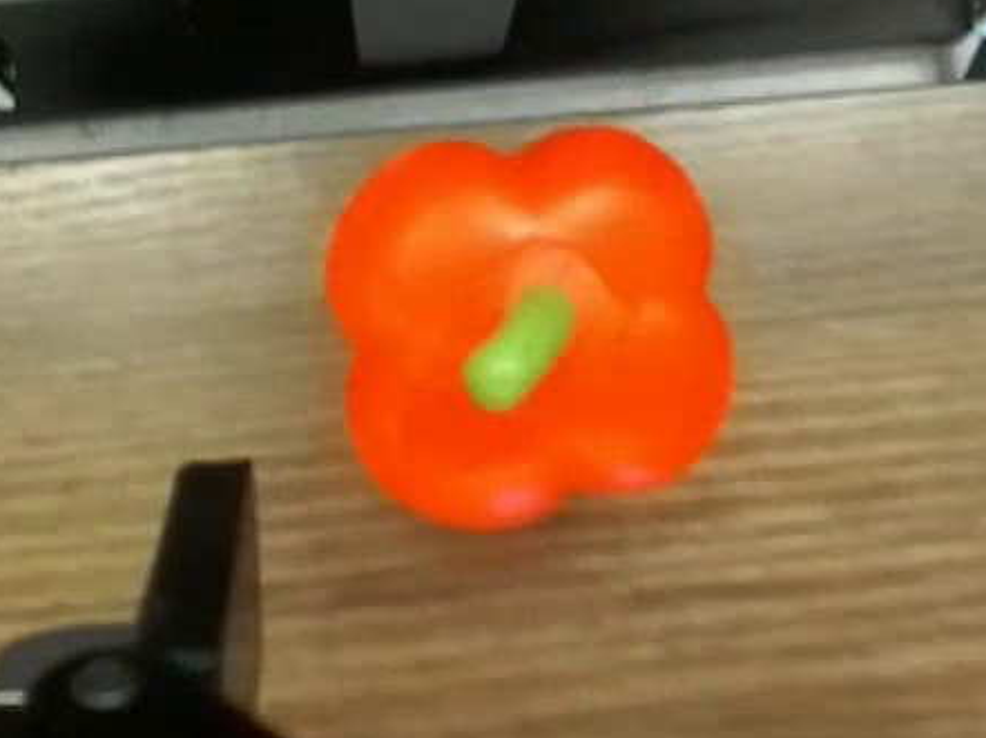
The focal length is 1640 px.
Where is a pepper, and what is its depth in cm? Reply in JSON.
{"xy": [518, 264], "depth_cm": 21.2}
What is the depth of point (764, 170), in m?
0.25
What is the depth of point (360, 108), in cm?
90.3
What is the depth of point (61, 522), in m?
0.25
